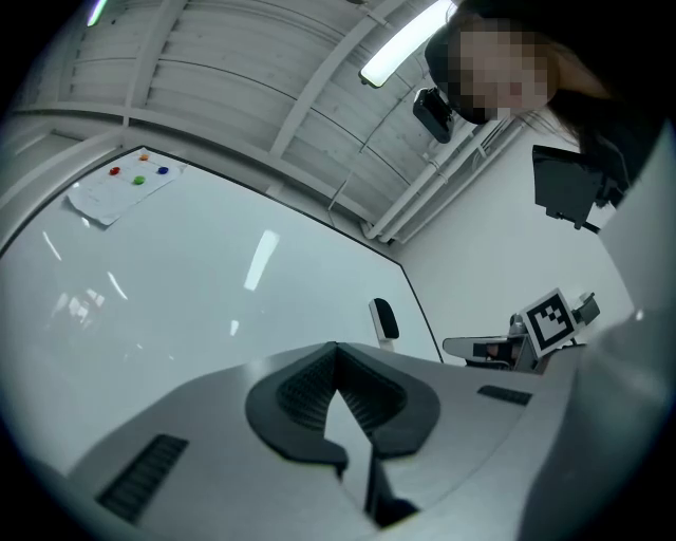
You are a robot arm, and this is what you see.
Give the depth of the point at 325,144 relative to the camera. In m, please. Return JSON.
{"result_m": 1.27}
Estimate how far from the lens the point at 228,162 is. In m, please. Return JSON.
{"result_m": 1.03}
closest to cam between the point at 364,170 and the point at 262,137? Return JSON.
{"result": "point at 262,137"}
